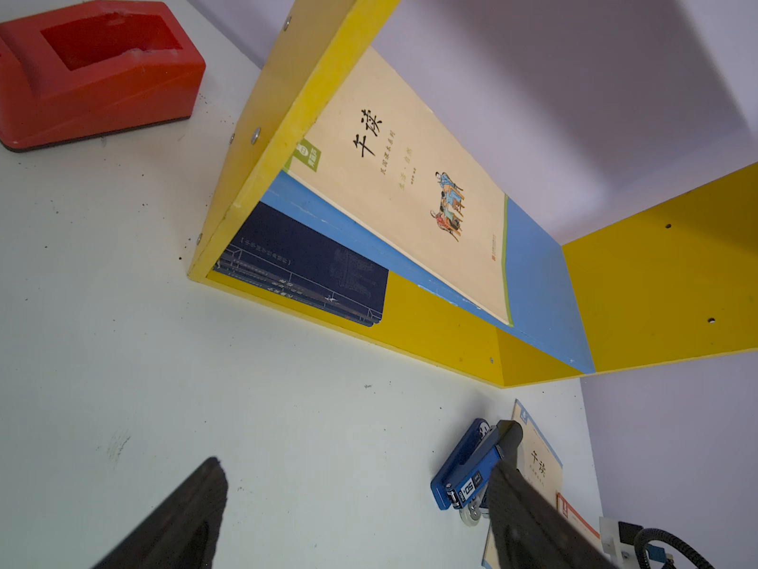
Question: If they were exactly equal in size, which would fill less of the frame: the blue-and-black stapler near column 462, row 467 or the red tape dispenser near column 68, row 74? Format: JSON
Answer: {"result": "the blue-and-black stapler"}

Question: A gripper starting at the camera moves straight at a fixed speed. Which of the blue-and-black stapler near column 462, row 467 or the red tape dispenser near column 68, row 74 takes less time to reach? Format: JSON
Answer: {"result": "the red tape dispenser"}

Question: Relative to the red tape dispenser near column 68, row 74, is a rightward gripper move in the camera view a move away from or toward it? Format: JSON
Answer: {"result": "away from"}

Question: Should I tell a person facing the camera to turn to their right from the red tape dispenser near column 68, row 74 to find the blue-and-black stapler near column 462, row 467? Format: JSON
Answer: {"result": "no"}

